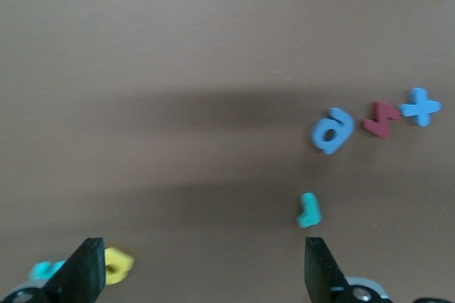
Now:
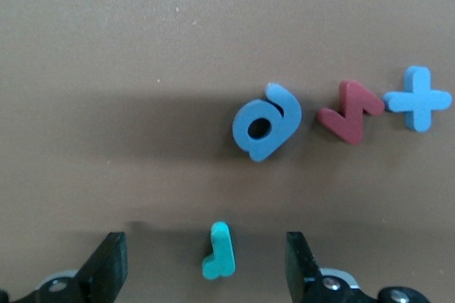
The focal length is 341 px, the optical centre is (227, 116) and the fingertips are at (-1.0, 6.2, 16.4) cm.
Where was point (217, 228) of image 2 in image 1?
[306, 196]
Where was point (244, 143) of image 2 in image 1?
[320, 144]
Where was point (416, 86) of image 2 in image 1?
[419, 99]
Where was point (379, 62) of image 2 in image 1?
[394, 87]
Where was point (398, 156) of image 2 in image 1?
[411, 142]
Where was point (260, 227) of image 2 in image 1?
[333, 193]
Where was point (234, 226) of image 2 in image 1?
[318, 194]
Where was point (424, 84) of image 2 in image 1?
[423, 98]
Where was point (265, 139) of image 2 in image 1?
[332, 141]
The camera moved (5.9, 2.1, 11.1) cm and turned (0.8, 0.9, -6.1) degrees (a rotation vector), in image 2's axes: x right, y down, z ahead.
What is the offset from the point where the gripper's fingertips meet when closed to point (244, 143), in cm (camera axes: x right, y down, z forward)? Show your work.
Match in image 1: (320, 144)
Lens distortion: small
Corrected for the turn = (320, 144) rotated by (-0.8, -0.9, 6.1) degrees = (311, 158)
Shift in x = 311 − 244 = 67 px
Pixels from centre = 311 − 227 = 84 px
Depth = (focal length × move right − pixels from centre × move ahead) / shift = (341 × 5.9 − 84 × 11.1) / 67 = (2011.9 − 932.4) / 67 = 1079.5 / 67 = 16.1 cm
Right of the camera = (x − centre x) × depth / focal length = (244 − 227) × 16.1 / 341 = 0.8 cm
Down from the camera = (y − centre y) × depth / focal length = (143 − 116) × 16.1 / 341 = 1.3 cm
From the fingertips = (right, down, depth) − fingertips = (0.8, 1.3, 16.1) − (-1.0, 6.2, 16.4) = (1.8, -4.9, -0.3) cm
Between the fingers? no
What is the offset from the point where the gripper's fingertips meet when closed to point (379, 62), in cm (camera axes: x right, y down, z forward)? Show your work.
Match in image 1: (394, 87)
Lens distortion: small
Corrected for the turn = (394, 87) rotated by (-0.8, -0.9, 6.1) degrees = (389, 109)
Shift in y = 109 − 62 = 47 px
Pixels from centre = 109 − 116 = -7 px
Depth = (focal length × move down − pixels from centre × move ahead) / shift = (341 × 2.1 − (-7) × 11.1) / 47 = (716.1 − (-77.7)) / 47 = 793.8 / 47 = 16.9 cm
Right of the camera = (x − centre x) × depth / focal length = (379 − 227) × 16.9 / 341 = 7.5 cm
Down from the camera = (y − centre y) × depth / focal length = (62 − 116) × 16.9 / 341 = -2.7 cm
From the fingertips = (right, down, depth) − fingertips = (7.5, -2.7, 16.9) − (-1.0, 6.2, 16.4) = (8.5, -8.9, 0.5) cm
Between the fingers? no
